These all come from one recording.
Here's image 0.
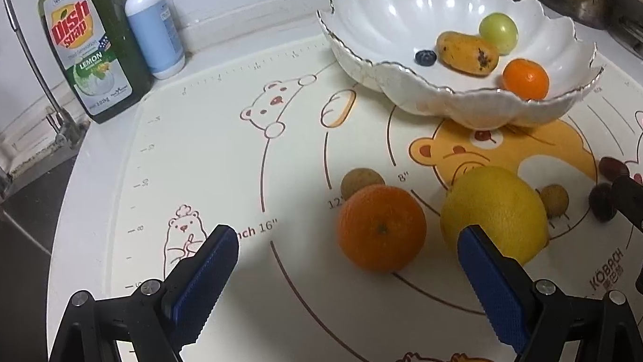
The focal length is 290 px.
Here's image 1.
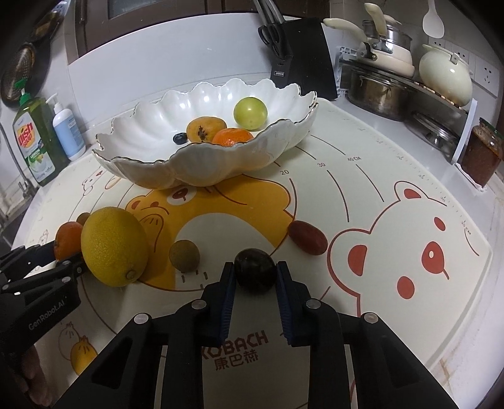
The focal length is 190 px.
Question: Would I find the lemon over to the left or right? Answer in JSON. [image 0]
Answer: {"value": "right"}

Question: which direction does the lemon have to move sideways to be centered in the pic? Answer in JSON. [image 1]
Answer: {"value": "right"}

